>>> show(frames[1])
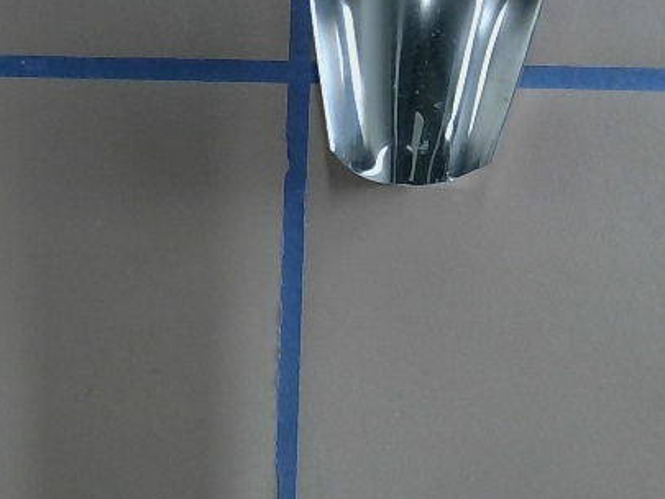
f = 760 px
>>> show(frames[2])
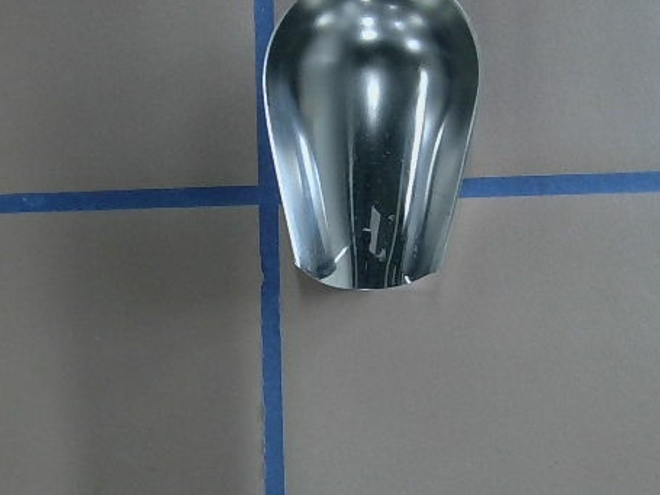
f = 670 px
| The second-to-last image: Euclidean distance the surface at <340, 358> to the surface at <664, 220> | 15.7 centimetres |
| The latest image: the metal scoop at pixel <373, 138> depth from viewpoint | 31.1 centimetres |
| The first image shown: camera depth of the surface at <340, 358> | 35.0 centimetres |
